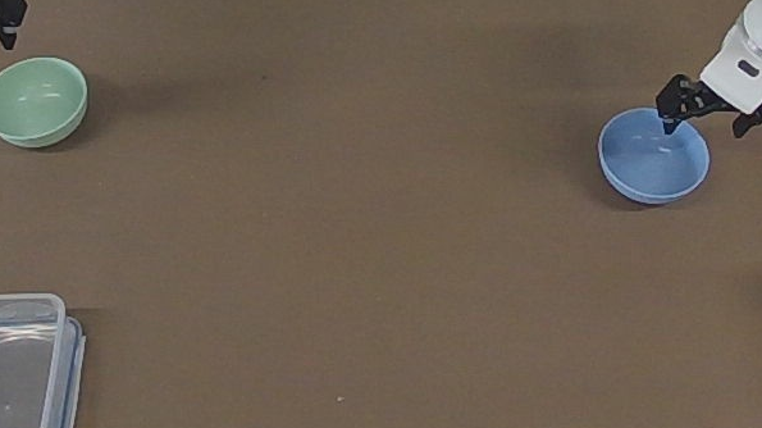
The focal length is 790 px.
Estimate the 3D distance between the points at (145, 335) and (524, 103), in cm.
58.7
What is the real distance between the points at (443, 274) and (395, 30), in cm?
40.2
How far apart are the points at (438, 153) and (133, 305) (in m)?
0.431
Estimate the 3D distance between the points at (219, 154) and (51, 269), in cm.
25.0
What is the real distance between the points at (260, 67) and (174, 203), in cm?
24.7
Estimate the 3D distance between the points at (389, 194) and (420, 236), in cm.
7.0
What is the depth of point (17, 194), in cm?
100.8
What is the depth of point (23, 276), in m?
0.943
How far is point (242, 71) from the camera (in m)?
1.135
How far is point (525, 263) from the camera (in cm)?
96.6
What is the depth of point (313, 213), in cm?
100.0
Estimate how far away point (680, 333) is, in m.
0.919
